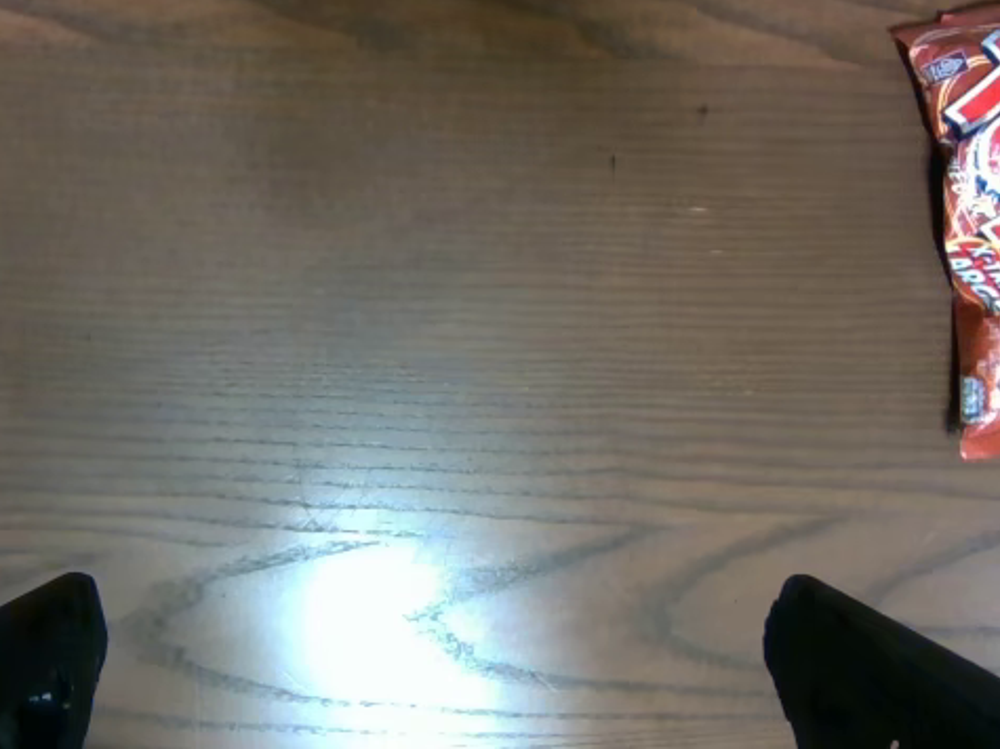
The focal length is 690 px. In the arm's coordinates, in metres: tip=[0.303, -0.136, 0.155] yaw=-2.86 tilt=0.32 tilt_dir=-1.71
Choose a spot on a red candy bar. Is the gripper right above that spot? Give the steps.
Red candy bar: at (982, 66)
Where the gripper would land: (372, 387)
Error right in the picture ≈ 0.215 m
Error up in the picture ≈ 0.119 m
Picture right, in the arm's axes = (cos(yaw), sin(yaw)) = (cos(-2.86), sin(-2.86)) = (-0.961, -0.278)
Picture up, in the arm's axes = (-sin(yaw), cos(yaw)) = (0.278, -0.961)
Move = error right * picture right + error up * picture up = 0.215 * (-0.961, -0.278) + 0.119 * (0.278, -0.961) = (-0.174, -0.174) m
Target = tip + move = (0.303, -0.136) + (-0.174, -0.174) = (0.129, -0.310) m
Length of the move = sqrt((-0.174)^2 + (-0.174)^2) = 0.246 m
Lined up (within 0.02 m)? 0.246 >= 0.02, so no
